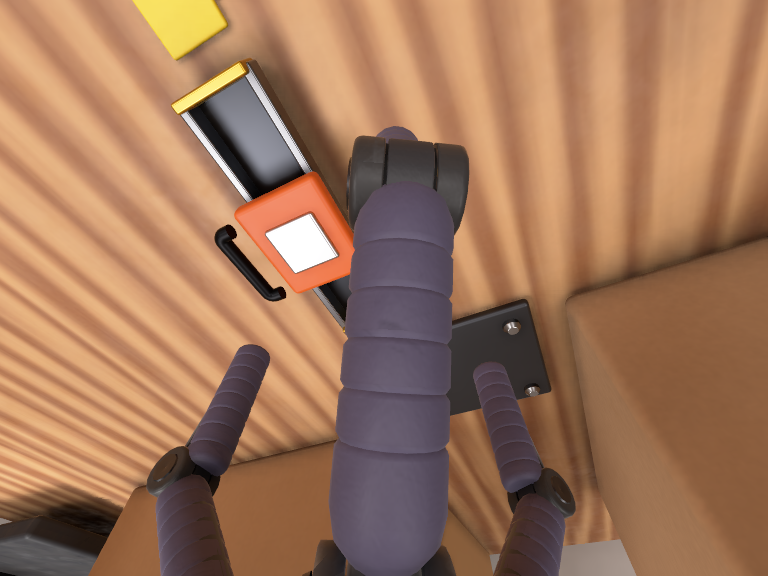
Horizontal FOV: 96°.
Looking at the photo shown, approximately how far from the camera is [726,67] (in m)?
0.244

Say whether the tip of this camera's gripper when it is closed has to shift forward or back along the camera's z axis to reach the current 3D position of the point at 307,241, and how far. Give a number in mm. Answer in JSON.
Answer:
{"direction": "forward", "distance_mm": 141}

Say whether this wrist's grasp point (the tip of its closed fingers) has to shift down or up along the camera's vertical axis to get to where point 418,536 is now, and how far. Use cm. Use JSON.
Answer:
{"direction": "down", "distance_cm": 1.7}

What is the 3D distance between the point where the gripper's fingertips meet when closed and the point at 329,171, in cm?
19.9

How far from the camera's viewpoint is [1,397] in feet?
1.652

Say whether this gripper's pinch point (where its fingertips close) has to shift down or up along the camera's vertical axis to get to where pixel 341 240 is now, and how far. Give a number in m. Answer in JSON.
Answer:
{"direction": "up", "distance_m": 0.046}

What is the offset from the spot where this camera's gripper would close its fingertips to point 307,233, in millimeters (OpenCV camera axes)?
(-58, -50, 137)

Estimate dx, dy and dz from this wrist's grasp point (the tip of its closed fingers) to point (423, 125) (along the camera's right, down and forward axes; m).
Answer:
(0.033, -0.135, 0.138)

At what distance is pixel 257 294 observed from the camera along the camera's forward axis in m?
0.378

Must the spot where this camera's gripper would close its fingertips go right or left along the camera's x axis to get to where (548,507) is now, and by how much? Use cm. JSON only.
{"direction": "right", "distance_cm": 5.0}

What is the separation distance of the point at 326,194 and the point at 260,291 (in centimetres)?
10.7

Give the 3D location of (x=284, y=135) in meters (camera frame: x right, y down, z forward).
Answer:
(-0.071, -0.109, 0.246)

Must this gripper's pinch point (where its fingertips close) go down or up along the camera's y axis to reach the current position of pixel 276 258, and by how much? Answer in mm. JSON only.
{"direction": "up", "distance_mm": 33}

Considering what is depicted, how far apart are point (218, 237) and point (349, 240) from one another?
101 millimetres

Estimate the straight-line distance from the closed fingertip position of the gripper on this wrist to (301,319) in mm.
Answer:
288

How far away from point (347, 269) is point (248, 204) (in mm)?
92

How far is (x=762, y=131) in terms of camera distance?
27.1 centimetres

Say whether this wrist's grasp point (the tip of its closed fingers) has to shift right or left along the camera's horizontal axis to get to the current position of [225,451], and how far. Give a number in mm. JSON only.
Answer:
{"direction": "left", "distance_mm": 48}

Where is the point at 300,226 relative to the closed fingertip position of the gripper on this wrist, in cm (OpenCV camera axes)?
(-6.2, -5.5, 13.3)

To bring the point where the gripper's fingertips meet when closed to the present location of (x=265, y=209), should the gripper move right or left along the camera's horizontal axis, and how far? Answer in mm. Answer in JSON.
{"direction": "left", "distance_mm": 88}
